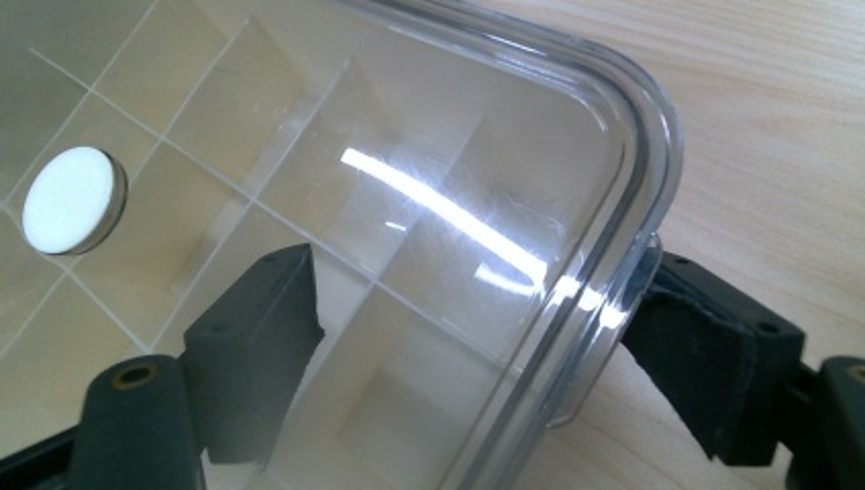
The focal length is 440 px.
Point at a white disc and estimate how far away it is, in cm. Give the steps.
Position in the image: (72, 201)
Edge pixels: (31, 246), (115, 162)
Size in pixels = √((115 − 31)² + (246 − 162)²) = 119 px
True size ≈ 3.6 cm
Depth = focal length × true size ÷ size in pixels = 440 × 3.6 ÷ 119 = 13.3 cm
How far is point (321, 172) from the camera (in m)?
0.178
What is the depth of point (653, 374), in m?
0.084
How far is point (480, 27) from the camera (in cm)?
11.3
